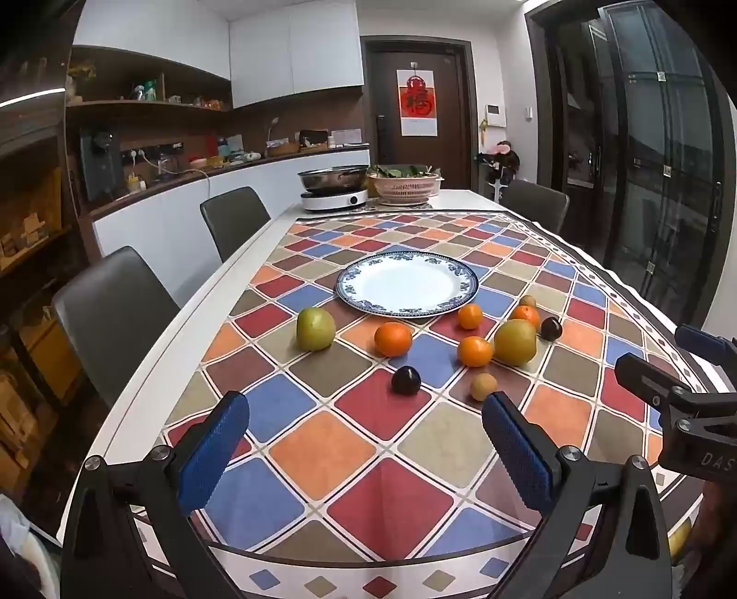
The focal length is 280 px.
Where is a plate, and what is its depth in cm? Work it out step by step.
Position in the image: (408, 284)
Edge pixels: (336, 284), (478, 284)
Apparent size = 478 - 336 = 142 px
Real size: about 21.5 cm
Distance = focal length * real size / apparent size = 280 * 21.5 / 142 = 42.4 cm
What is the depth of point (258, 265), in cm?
56.1
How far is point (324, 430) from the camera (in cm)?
22.8
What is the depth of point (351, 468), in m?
0.196
